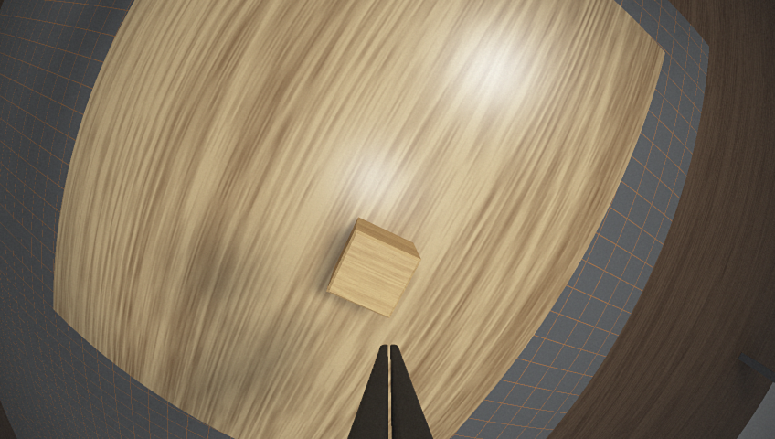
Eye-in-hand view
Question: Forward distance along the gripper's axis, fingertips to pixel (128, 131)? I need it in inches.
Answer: 4.1 inches

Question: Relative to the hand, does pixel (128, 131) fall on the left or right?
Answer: left

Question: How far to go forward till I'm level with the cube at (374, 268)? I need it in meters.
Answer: 0.070 meters

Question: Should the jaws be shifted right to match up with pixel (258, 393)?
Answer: nope

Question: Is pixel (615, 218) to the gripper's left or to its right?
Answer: right

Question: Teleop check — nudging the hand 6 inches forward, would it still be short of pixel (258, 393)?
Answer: nope

